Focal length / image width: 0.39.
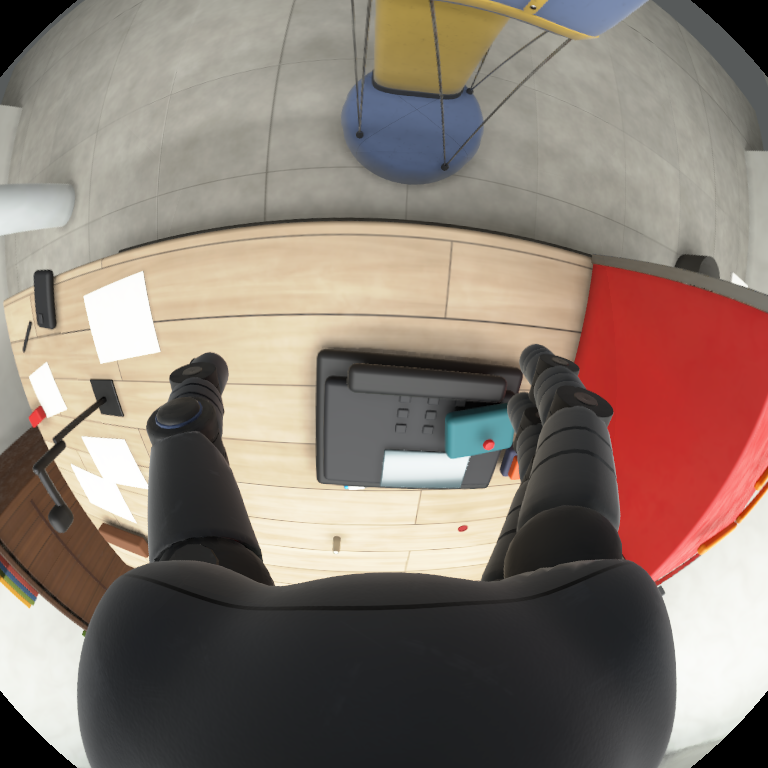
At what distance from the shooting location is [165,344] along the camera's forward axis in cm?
50.7

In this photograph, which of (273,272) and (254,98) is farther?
(254,98)

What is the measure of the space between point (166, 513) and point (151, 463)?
0.03 metres

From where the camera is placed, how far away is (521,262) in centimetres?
47.4

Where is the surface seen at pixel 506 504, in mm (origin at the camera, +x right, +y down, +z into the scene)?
(348, 342, 745)

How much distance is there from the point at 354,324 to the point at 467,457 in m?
0.33

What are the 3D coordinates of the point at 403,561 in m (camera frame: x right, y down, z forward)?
(0.063, 0.576, 0.842)

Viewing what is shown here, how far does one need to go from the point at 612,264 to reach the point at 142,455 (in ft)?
4.00

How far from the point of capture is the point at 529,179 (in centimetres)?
100.3

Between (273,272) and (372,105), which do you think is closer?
(273,272)

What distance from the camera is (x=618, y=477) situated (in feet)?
1.30

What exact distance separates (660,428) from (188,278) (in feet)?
2.82

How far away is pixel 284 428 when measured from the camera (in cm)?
60.3

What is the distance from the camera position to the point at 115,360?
1.667 ft

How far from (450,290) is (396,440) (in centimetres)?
28.7

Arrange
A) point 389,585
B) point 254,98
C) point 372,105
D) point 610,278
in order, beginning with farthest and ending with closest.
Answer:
point 254,98, point 372,105, point 610,278, point 389,585

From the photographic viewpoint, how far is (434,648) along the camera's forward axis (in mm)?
20

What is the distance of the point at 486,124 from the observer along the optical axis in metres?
0.89

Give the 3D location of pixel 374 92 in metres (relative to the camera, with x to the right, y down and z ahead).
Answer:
(-0.034, -1.045, 0.694)

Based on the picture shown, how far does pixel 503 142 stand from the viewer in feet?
3.05

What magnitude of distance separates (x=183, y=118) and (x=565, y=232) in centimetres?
194.1

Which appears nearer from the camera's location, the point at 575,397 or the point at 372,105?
the point at 575,397

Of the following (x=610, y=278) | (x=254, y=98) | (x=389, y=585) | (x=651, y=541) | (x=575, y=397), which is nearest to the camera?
(x=389, y=585)
